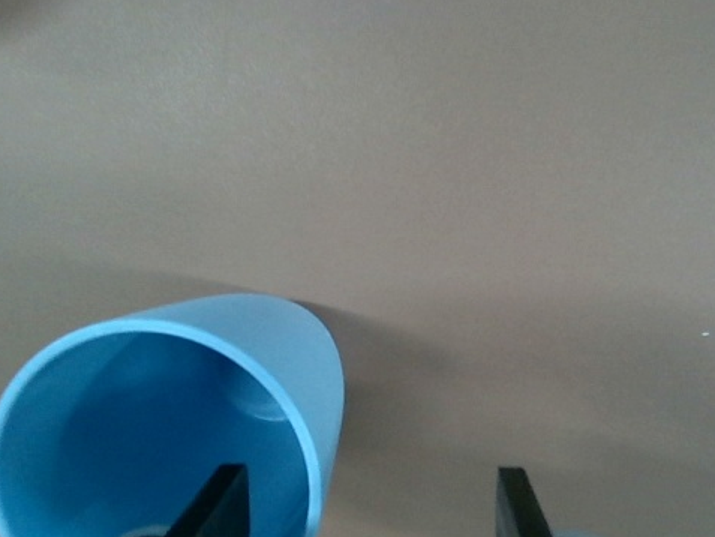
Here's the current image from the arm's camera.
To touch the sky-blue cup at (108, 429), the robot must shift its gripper 3.2in to the left, 0.5in up and 0.5in forward.
